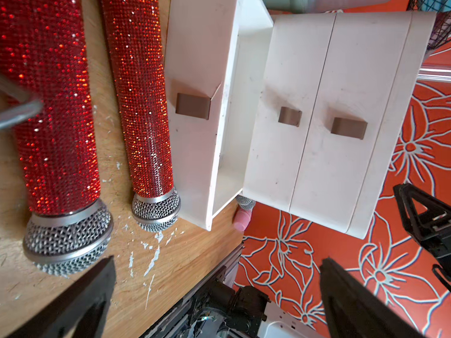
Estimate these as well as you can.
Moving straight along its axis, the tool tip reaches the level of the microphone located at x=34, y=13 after 56 millimetres.
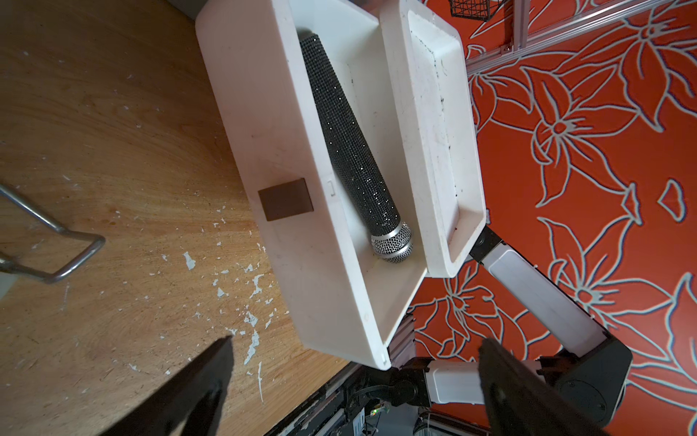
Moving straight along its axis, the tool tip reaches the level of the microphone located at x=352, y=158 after 164 millimetres.
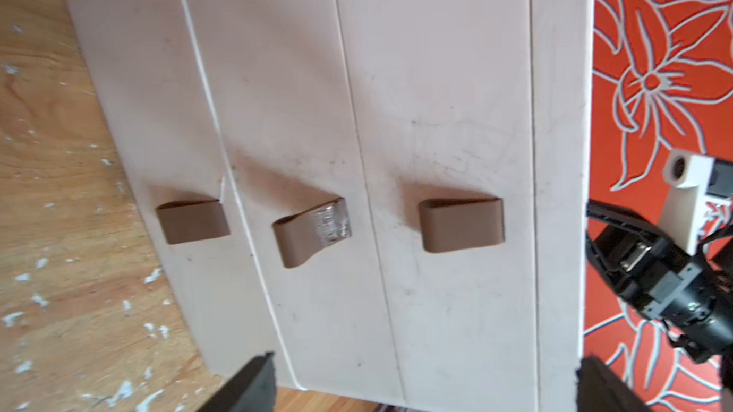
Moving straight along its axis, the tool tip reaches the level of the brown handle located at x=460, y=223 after 66 millimetres.
